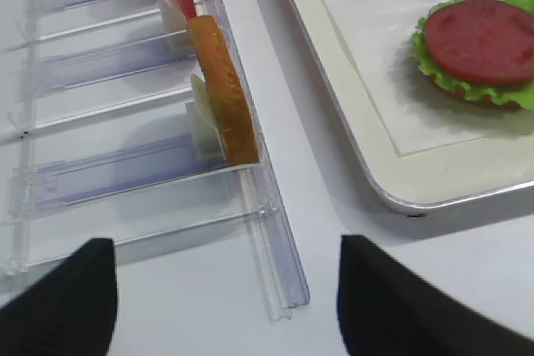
Where does the tomato slice at [480, 41] sit, left or right, with respect to the gripper?
=> I'd say right.
Straight-line distance, gripper fingertips to the tray at [369, 134] in cm?
=> My estimate: 23.9 centimetres.
